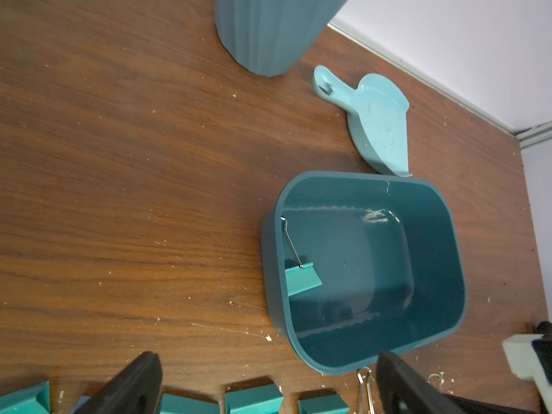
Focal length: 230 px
Input: Does the camera see the surface at (x=380, y=80) from a shorter distance than the surface at (x=350, y=229)?
Output: no
Input: How far does the surface at (x=142, y=347) lie from the point of view of this shot?
Output: 7.3 inches.
Input: The surface at (x=460, y=205) is how far from the camera?
Output: Close to 17.9 inches.
